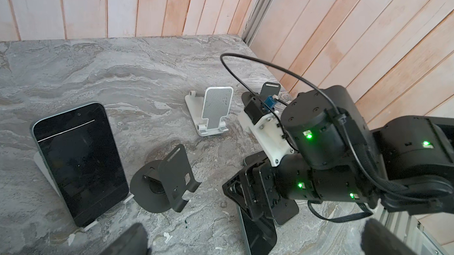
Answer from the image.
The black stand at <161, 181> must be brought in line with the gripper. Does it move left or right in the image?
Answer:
Right
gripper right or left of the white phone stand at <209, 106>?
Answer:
Right
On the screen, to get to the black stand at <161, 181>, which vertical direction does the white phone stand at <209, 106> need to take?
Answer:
Down
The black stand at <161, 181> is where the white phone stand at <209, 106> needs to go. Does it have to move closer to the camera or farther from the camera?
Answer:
Closer
